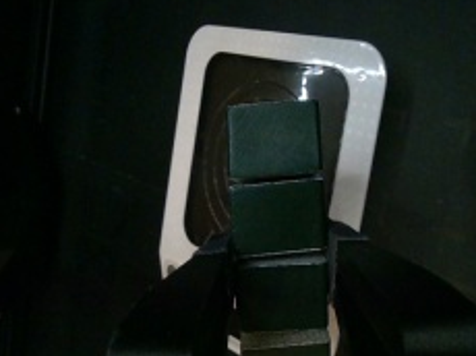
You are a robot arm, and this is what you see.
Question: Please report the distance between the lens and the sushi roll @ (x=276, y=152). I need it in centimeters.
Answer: Roughly 12.6 centimeters.

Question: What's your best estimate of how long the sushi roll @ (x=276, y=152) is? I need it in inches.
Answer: I'd say 1.4 inches.

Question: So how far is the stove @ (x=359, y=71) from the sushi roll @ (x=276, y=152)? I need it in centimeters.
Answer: Close to 10.6 centimeters.

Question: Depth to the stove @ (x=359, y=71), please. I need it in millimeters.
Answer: Close to 204 millimeters.

